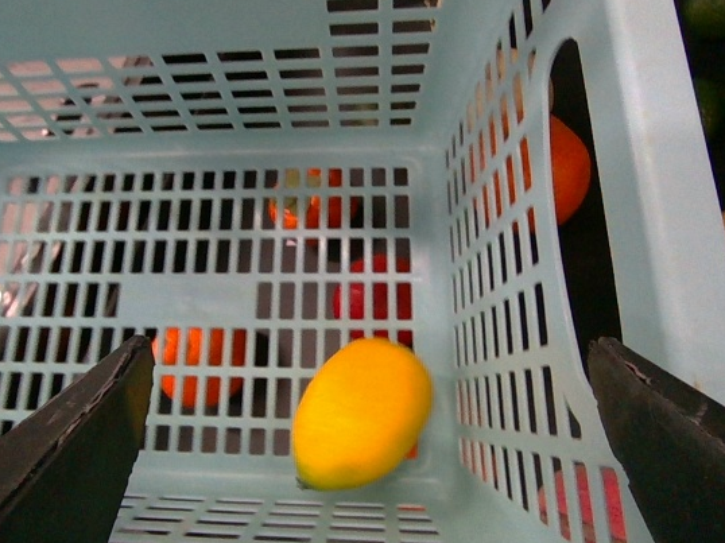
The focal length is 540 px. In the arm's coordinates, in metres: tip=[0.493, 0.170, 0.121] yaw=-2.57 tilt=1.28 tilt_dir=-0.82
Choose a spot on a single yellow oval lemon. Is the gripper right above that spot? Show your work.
Single yellow oval lemon: pixel (361, 410)
Where the gripper would land: (540, 518)
Error right in the image ≈ -0.074 m
Error up in the image ≈ 0.058 m
Image right, in the arm's axes = (cos(yaw), sin(yaw)) = (cos(-2.57), sin(-2.57)) = (-0.841, -0.541)
Image up, in the arm's axes = (-sin(yaw), cos(yaw)) = (0.541, -0.841)
Move = error right * image right + error up * image up = -0.074 * (-0.841, -0.541) + 0.058 * (0.541, -0.841) = (0.094, -0.009) m
New position = tip + move = (0.493, 0.170) + (0.094, -0.009) = (0.587, 0.161) m
Distance to move = sqrt(0.094^2 + (-0.009)^2) = 0.094 m
Lined up (within 0.02 m)? 0.094 >= 0.02, so no
